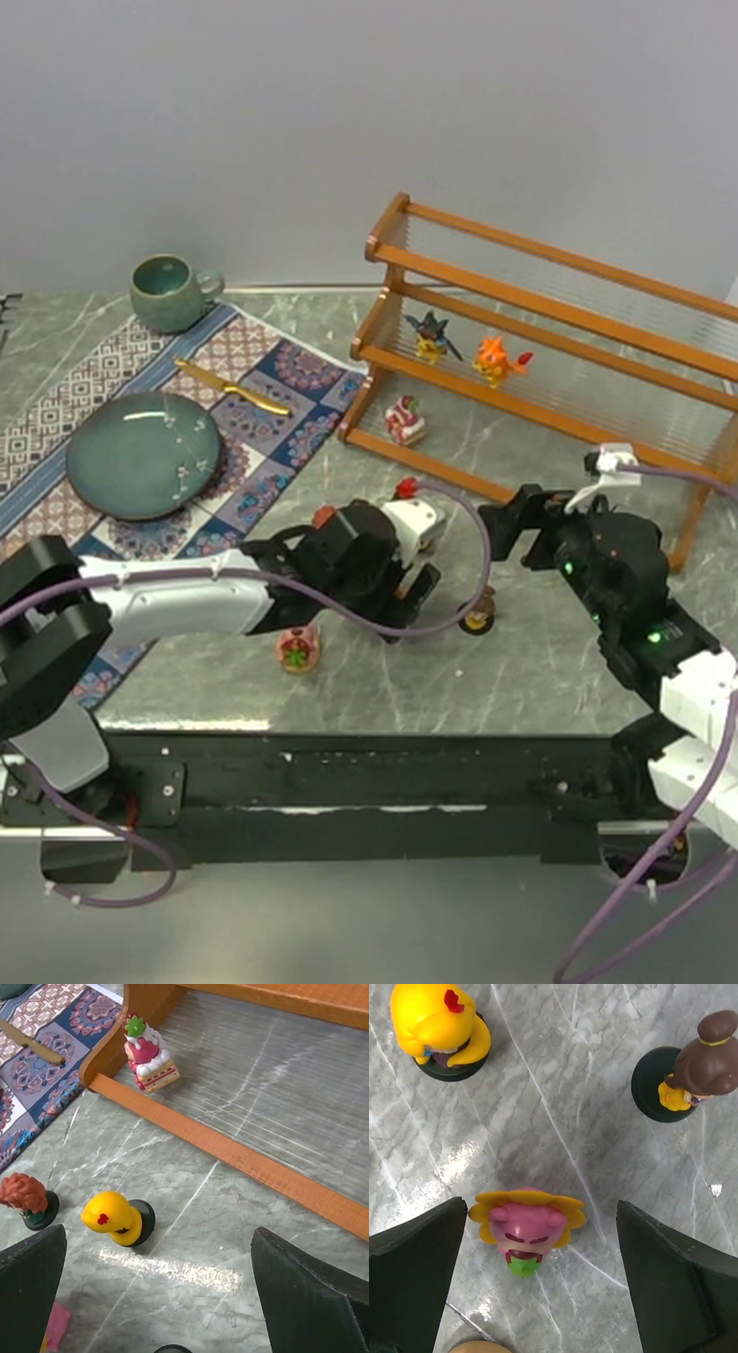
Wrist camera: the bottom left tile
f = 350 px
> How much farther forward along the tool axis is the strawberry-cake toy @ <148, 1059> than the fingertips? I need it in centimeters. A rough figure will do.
22
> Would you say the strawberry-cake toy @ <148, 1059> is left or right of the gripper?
left
